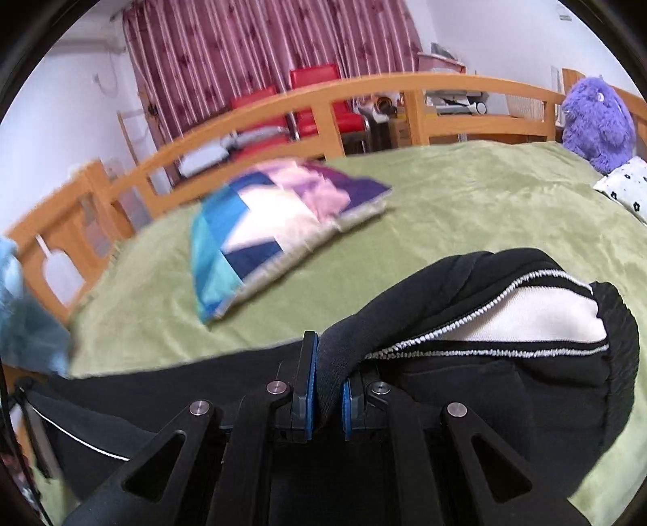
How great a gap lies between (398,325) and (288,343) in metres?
0.177

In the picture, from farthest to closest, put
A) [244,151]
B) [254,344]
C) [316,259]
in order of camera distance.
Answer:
[244,151]
[316,259]
[254,344]

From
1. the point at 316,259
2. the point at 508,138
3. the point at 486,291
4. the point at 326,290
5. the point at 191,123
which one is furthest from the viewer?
the point at 191,123

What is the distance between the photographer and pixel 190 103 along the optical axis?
143.3 centimetres

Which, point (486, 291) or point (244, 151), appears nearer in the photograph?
point (486, 291)

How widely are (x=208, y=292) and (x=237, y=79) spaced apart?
1.944 m

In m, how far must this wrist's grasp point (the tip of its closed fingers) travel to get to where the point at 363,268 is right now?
0.217

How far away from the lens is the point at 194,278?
13.14 inches

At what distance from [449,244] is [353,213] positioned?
153 millimetres

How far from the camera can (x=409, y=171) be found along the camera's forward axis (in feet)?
1.759

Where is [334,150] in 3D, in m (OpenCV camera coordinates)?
(0.017, -0.364, 0.660)

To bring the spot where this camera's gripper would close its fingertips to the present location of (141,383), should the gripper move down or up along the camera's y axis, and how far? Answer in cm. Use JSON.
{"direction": "down", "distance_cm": 10.9}

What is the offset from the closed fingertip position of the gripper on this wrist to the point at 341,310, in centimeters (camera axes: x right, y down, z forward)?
(1.4, 0.3, 16.3)

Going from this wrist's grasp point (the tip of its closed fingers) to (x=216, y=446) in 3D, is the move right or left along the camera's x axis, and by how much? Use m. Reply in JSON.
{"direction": "left", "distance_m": 0.036}

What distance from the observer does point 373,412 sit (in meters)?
0.071

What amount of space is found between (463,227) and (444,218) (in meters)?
0.040

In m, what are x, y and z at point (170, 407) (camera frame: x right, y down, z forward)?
(-0.180, 0.149, 0.213)

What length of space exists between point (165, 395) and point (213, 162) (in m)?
1.528

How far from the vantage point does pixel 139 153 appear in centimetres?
150.5

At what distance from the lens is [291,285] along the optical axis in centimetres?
34.3

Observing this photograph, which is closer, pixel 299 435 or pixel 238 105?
pixel 299 435

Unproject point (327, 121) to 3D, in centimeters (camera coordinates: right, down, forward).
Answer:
(-0.4, -43.1, 60.1)

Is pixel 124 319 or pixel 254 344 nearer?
pixel 254 344

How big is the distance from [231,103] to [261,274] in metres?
1.894

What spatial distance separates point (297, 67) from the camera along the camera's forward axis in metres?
1.374

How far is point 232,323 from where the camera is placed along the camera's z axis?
31.5 centimetres

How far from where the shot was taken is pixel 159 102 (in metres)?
1.361
